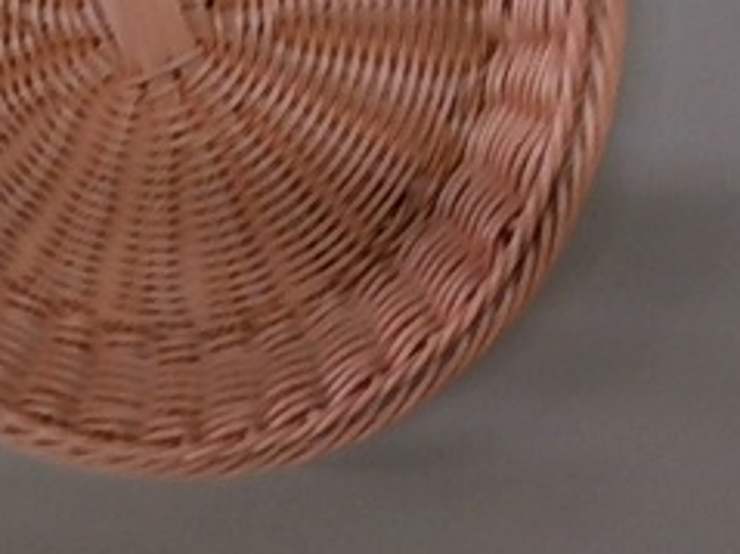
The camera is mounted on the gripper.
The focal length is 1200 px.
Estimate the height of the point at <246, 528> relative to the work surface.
0.000 m
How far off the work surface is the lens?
0.422 m
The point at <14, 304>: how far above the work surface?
0.017 m
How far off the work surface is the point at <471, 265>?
0.046 m
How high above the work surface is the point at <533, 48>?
0.036 m
